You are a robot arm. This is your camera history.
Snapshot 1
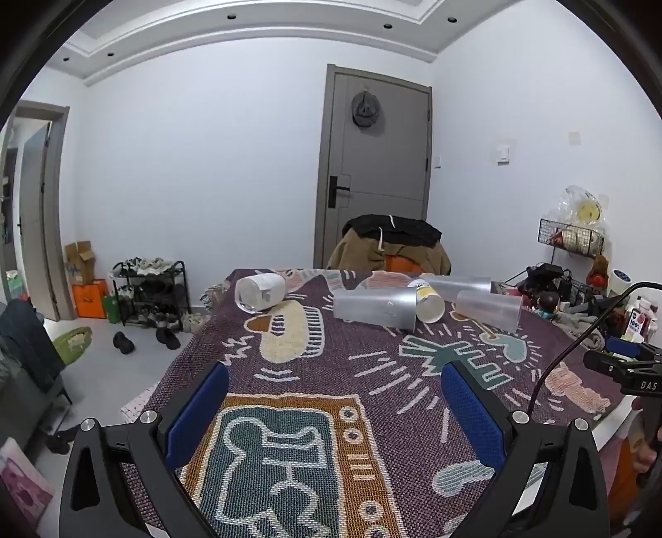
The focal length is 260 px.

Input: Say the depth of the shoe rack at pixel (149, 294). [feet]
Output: ~5.1 ft
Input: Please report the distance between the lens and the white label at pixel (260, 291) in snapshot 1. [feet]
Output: ~1.5 ft
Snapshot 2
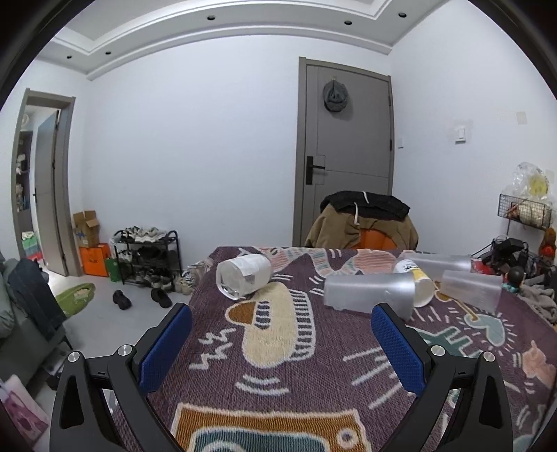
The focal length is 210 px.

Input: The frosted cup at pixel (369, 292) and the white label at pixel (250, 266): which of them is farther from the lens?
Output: The white label
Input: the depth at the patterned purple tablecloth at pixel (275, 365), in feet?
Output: ~0.8 ft
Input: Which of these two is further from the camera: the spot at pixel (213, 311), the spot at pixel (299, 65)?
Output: The spot at pixel (299, 65)
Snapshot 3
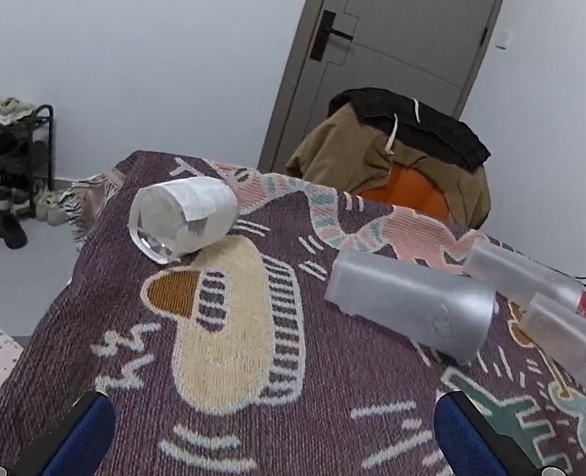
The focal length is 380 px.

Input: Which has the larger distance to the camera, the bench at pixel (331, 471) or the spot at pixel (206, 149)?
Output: The spot at pixel (206, 149)
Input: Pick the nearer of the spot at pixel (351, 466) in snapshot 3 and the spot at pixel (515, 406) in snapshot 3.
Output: The spot at pixel (351, 466) in snapshot 3
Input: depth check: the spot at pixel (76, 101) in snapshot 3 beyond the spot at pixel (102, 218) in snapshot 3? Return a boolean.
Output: True
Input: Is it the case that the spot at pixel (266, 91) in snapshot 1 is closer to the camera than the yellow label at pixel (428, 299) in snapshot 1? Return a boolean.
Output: False
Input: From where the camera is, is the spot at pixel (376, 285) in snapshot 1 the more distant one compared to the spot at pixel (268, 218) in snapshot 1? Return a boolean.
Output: False
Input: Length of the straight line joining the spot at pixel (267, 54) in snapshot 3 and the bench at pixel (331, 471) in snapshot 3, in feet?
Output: ~5.3 ft
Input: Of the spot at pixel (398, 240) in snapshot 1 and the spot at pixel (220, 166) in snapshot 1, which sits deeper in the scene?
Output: The spot at pixel (220, 166) in snapshot 1
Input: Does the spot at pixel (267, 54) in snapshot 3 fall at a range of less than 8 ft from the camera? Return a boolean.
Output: True
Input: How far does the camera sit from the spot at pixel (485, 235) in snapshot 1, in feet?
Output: ~4.1 ft
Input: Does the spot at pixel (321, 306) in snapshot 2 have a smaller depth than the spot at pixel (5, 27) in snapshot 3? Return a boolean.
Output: True
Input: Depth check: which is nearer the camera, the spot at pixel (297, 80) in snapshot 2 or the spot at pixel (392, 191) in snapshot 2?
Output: The spot at pixel (297, 80) in snapshot 2
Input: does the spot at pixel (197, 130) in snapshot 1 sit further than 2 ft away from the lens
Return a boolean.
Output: True
